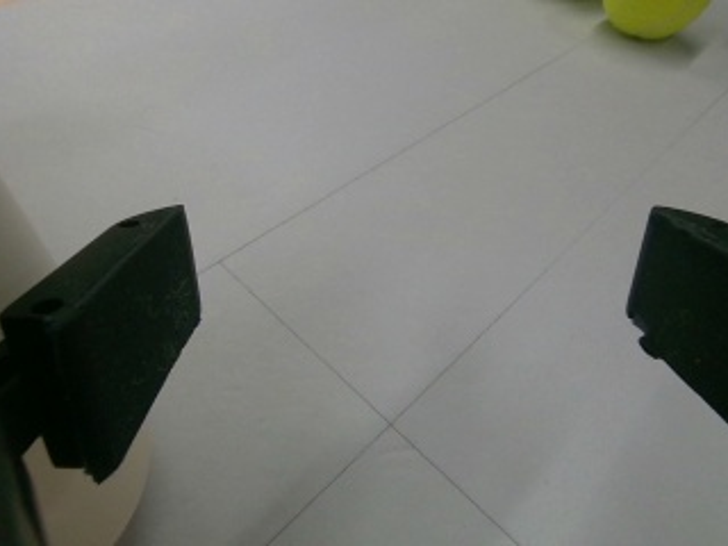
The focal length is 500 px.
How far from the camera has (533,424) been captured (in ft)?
0.496

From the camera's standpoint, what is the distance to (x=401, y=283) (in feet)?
0.615

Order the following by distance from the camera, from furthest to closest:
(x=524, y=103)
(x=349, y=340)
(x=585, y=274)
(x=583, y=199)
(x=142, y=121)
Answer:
(x=524, y=103) > (x=142, y=121) > (x=583, y=199) > (x=585, y=274) > (x=349, y=340)

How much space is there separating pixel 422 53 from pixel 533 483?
263mm

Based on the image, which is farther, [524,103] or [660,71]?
[660,71]

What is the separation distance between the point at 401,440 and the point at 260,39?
27.2 centimetres

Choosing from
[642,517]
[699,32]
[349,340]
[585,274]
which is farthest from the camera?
[699,32]

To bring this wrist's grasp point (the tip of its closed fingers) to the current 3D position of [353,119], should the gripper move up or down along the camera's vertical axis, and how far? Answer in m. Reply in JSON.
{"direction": "up", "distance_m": 0.076}

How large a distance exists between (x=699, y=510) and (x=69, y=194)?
0.256 m

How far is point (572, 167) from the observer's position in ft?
0.778

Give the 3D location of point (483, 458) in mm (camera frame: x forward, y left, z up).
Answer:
(144, -35, -55)

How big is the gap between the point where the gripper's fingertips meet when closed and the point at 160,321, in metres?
0.051

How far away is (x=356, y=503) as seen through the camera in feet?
0.445

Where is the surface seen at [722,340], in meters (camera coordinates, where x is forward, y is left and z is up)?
(0.071, -0.053, -0.010)

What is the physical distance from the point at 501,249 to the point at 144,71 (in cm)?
22.8

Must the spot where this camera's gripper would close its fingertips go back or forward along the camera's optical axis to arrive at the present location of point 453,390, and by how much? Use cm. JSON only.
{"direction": "forward", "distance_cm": 5.1}

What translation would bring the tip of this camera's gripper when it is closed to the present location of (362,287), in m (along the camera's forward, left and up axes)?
(0.078, 0.009, -0.010)

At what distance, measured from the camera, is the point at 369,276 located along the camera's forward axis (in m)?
0.190

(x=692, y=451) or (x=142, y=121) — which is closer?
(x=692, y=451)

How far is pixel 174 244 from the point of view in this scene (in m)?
0.087

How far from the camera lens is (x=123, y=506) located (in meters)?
0.110

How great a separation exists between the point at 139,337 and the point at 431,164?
0.184m

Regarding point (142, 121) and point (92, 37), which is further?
point (92, 37)

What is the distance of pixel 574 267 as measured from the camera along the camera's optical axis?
19.4 centimetres

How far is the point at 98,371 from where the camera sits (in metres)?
0.066

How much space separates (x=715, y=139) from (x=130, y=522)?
0.309 m

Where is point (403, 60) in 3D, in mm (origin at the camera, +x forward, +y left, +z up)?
(304, -25, 132)
